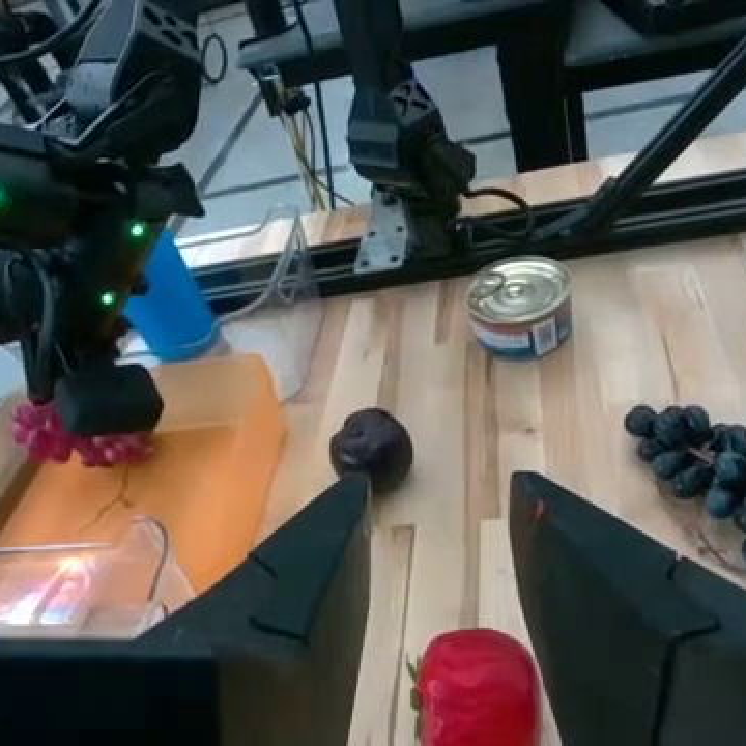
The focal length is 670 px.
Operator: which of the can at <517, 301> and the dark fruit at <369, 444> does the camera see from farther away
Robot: can
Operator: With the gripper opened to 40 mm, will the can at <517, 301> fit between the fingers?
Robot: no
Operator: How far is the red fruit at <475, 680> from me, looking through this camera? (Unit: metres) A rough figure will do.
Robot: 0.31
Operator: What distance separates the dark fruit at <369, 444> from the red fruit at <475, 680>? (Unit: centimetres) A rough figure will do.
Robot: 18
